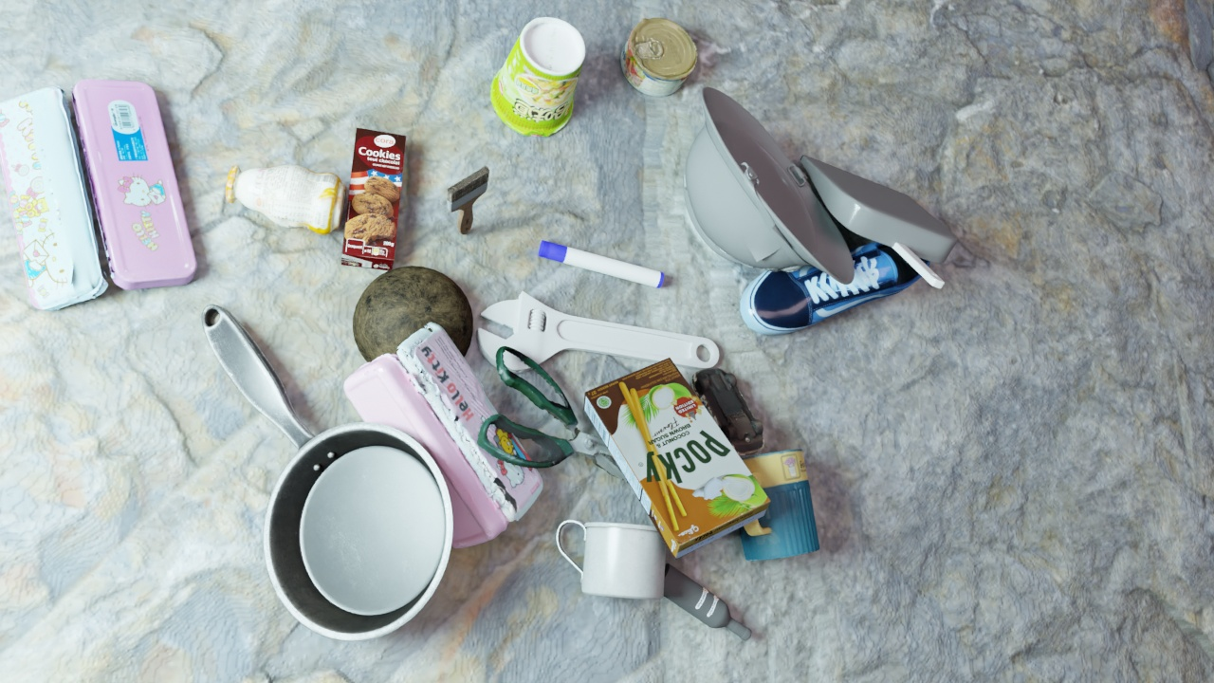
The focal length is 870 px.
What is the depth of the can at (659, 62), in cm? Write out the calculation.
Edges: (659, 17), (659, 96)
Physical size parallel to the image plane: about 9.5 cm
Size in pixels = 96 - 17 = 79 px
Distance = focal length * physical size / size in pixels = 870 * 9.5 / 79 = 104.6 cm
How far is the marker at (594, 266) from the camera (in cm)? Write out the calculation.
Edges: (539, 247), (665, 281)
Physical size parallel to the image plane: about 14.5 cm
Size in pixels = sqrt((665 - 539)^2 + (281 - 247)^2) = 131 px
Distance = focal length * physical size / size in pixels = 870 * 14.5 / 131 = 96.3 cm
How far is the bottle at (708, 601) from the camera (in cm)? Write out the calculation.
Edges: (664, 576), (750, 636)
Physical size parallel to the image plane: about 10.8 cm
Size in pixels = sqrt((750 - 664)^2 + (636 - 576)^2) = 105 px
Distance = focal length * physical size / size in pixels = 870 * 10.8 / 105 = 89.5 cm
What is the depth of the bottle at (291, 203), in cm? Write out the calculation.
Edges: (229, 180), (343, 205)
Physical size parallel to the image plane: about 11.6 cm
Size in pixels = sqrt((343 - 229)^2 + (205 - 180)^2) = 117 px
Distance = focal length * physical size / size in pixels = 870 * 11.6 / 117 = 86.3 cm
